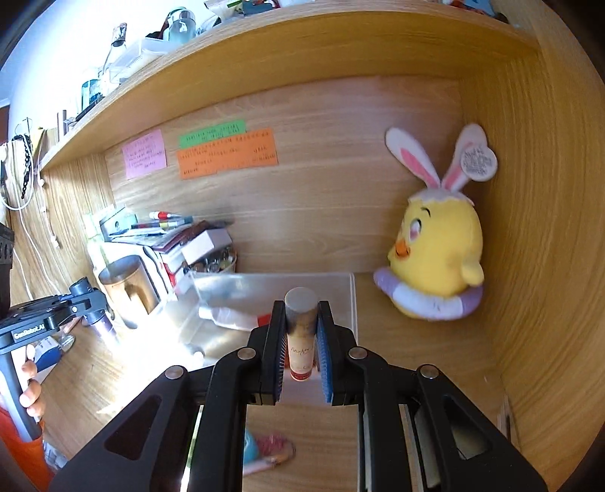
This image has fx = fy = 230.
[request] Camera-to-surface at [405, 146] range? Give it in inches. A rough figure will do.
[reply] 11 inches
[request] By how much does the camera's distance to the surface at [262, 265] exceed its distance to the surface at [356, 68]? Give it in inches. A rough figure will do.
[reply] 9 inches
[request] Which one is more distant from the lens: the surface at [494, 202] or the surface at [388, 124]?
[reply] The surface at [388, 124]
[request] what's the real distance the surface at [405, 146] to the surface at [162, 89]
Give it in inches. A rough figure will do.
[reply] 13 inches
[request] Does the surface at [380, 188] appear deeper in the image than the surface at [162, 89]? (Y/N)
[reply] Y
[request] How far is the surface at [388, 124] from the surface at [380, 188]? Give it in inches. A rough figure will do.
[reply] 4 inches
